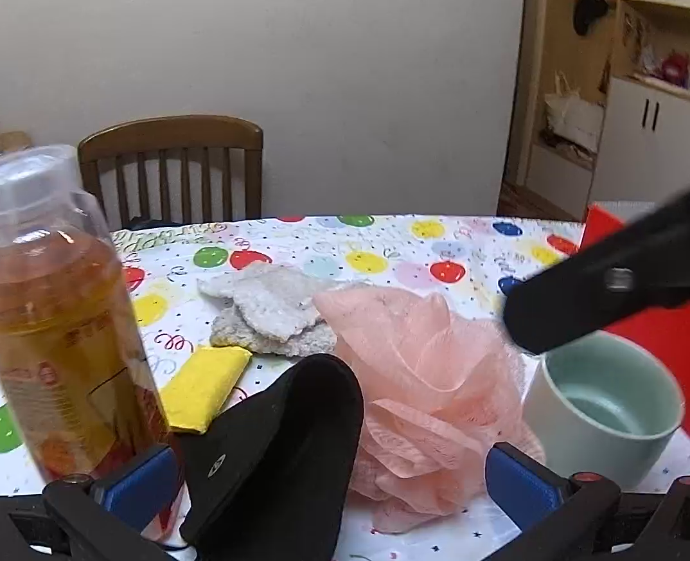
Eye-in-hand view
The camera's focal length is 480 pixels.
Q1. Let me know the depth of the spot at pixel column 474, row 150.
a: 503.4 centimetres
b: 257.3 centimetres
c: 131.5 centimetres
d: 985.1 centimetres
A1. c

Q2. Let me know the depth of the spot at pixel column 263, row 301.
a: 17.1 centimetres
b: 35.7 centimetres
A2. b

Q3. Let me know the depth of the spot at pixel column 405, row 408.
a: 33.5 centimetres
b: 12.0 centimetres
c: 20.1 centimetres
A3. c

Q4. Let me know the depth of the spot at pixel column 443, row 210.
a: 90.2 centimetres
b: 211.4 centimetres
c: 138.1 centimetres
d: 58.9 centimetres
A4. c

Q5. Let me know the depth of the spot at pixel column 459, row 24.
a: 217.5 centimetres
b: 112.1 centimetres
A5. b

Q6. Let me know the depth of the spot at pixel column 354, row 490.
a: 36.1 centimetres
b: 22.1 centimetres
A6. b

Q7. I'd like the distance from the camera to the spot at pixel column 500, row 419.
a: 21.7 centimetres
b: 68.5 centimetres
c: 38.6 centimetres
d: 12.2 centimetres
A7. a

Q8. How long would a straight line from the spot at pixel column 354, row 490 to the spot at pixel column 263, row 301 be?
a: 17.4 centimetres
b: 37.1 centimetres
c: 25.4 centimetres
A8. a

